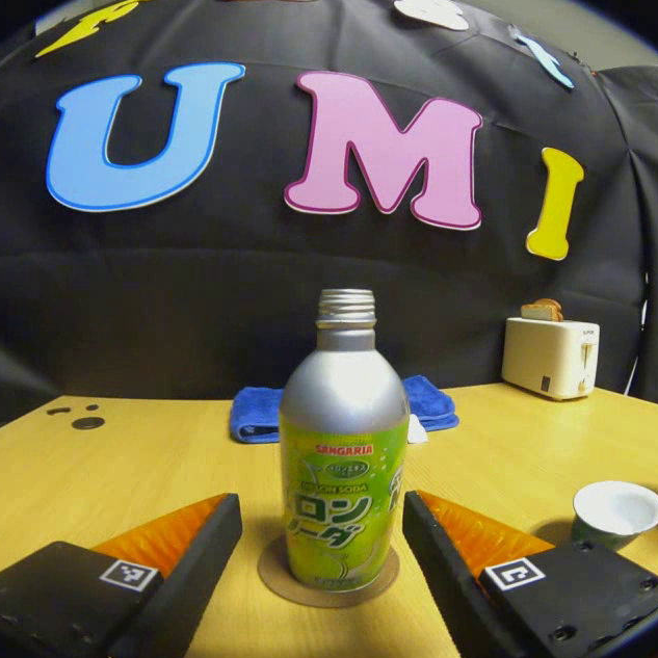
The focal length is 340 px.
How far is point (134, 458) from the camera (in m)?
0.316
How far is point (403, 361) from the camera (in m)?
0.572
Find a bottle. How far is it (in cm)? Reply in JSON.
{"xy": [343, 400], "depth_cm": 12.4}
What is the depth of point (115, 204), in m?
0.352
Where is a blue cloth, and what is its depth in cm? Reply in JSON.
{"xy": [255, 424], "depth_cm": 40.2}
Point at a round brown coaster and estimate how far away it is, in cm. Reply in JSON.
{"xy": [273, 564], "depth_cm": 17.3}
